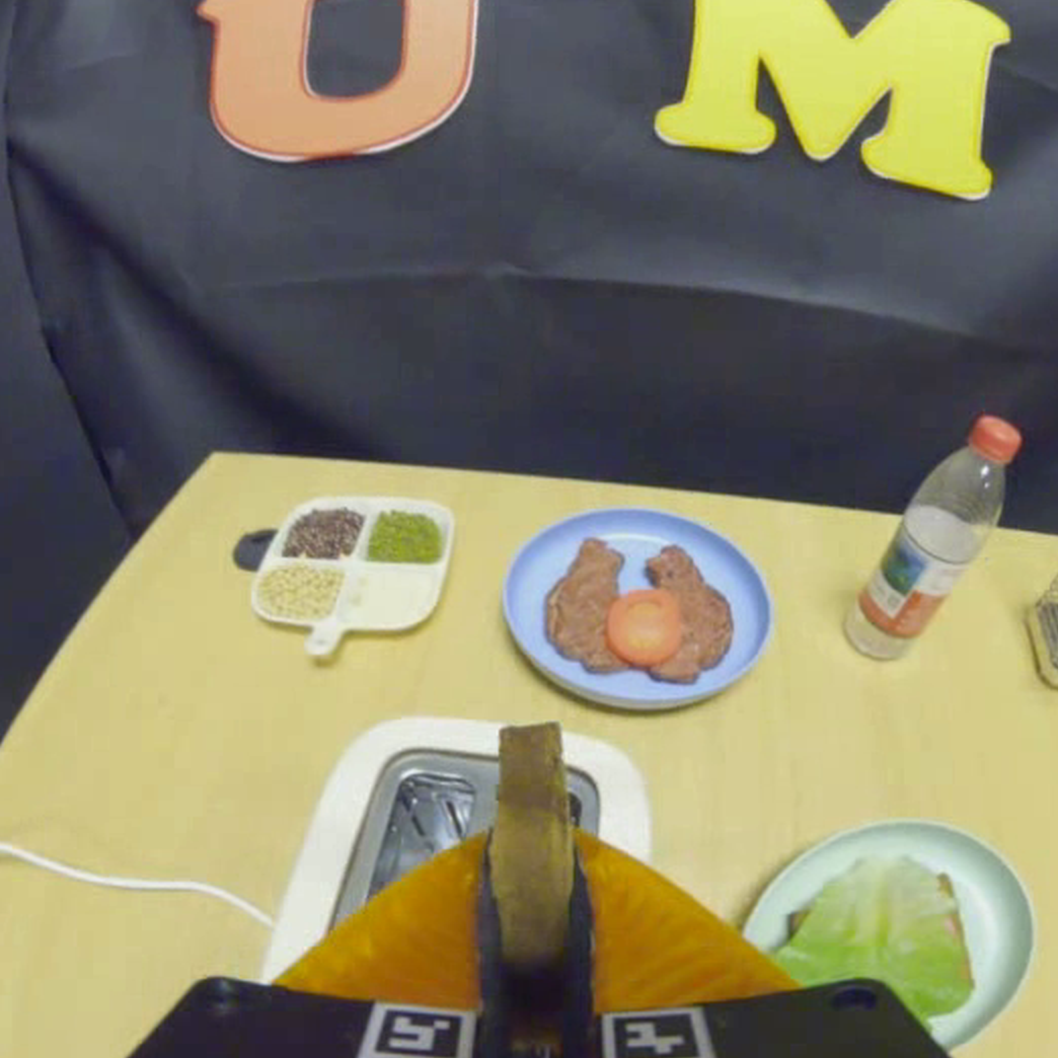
**Farther one, the white toaster or the pale green plate at (1000, 882)?**
The pale green plate

**what is distance between the leafy greens at (880, 933) and the white toaster at (371, 803)**
29.5 centimetres

**Determine the physical width of the blue plate at (730, 568).**
21.0 centimetres

